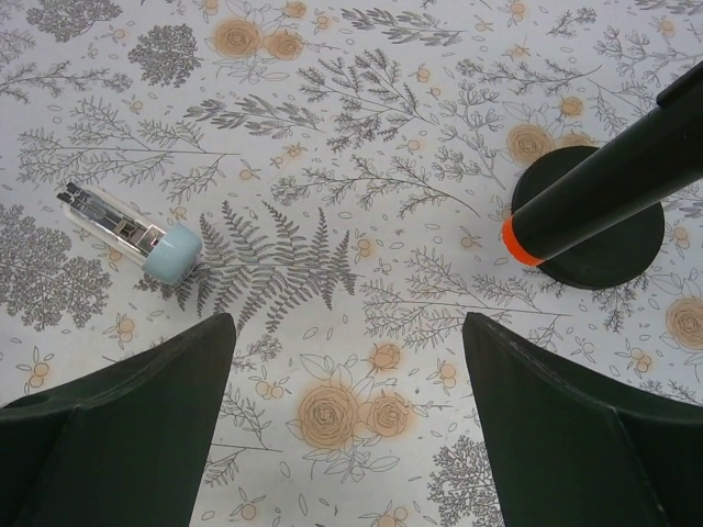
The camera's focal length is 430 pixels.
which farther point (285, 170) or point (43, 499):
point (285, 170)
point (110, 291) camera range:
304 mm
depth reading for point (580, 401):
76 mm
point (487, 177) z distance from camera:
342 mm
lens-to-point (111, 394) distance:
79 mm
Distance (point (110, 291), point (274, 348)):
124 mm
